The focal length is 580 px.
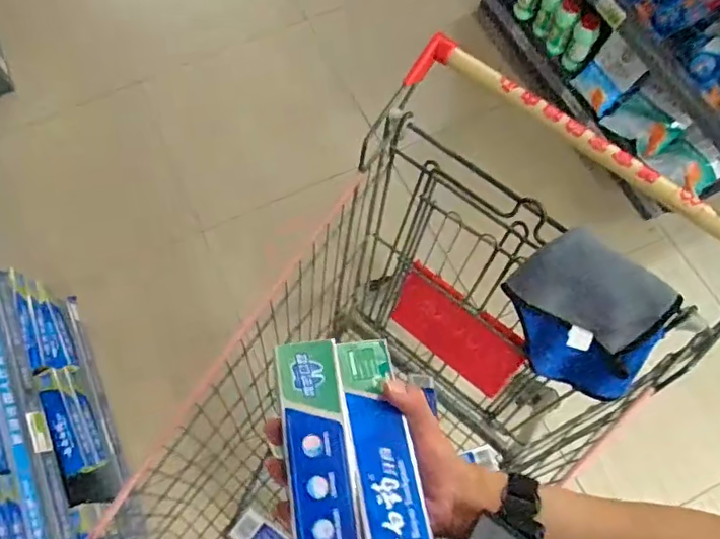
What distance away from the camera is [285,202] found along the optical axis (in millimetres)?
1536

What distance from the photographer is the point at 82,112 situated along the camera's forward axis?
67.13 inches

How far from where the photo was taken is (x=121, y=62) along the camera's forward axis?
180.3 centimetres

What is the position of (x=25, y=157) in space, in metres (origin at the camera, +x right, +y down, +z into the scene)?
(-0.933, -0.313, 1.612)

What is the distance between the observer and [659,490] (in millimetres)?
1340

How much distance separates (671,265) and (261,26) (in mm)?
1451

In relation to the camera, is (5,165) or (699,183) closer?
(699,183)

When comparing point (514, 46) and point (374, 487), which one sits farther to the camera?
point (514, 46)

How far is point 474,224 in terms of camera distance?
0.757 m

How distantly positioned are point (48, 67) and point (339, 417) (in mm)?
1768

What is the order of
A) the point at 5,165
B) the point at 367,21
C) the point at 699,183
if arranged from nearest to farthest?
the point at 699,183
the point at 5,165
the point at 367,21

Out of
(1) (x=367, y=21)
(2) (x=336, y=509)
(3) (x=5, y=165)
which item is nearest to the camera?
(2) (x=336, y=509)

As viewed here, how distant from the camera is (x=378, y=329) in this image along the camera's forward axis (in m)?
1.071

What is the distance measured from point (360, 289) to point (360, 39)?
1.315 meters

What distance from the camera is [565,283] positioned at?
0.693 m

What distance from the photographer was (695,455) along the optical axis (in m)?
1.325

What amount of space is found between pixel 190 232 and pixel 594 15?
118.6 centimetres

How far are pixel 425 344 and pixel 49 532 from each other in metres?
0.730

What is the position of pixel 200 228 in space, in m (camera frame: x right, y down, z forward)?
(-0.438, -0.113, 1.582)

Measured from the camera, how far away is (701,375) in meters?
1.278

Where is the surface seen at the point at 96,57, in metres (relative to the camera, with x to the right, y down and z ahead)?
(-0.817, -0.660, 1.794)

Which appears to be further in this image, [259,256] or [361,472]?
[259,256]

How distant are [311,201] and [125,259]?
535mm
